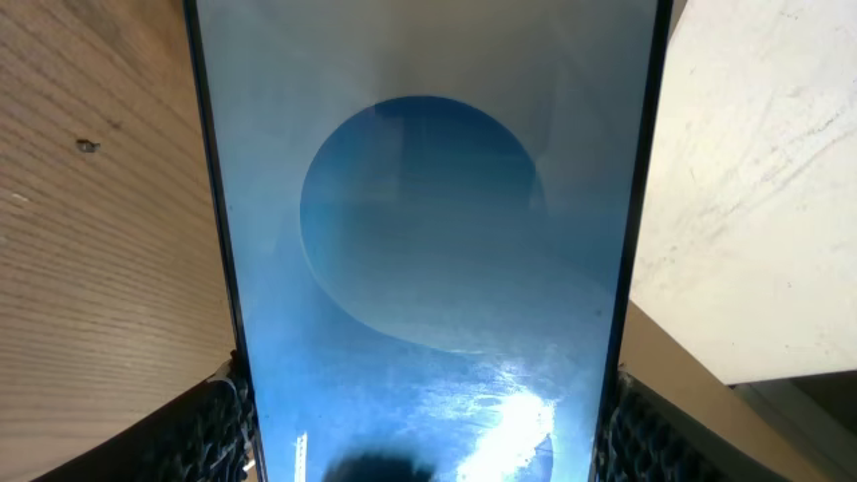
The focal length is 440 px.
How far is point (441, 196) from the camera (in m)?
0.078
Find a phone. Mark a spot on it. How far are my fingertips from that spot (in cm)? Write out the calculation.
Where the fingertips would meet: at (427, 395), depth ≈ 9.5 cm
Phone: at (430, 127), depth ≈ 7.5 cm
Forward = object depth − fingertip depth = 7.5 − 9.5 = -2.0 cm
Right of the fingertips ≈ 0.1 cm
Down from the fingertips ≈ -5.3 cm
Total distance = √(forward² + right² + down²) = √((-2.0)² + 0.1² + (-5.3)²) = 5.7 cm
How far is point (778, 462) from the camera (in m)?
0.701
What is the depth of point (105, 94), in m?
0.127
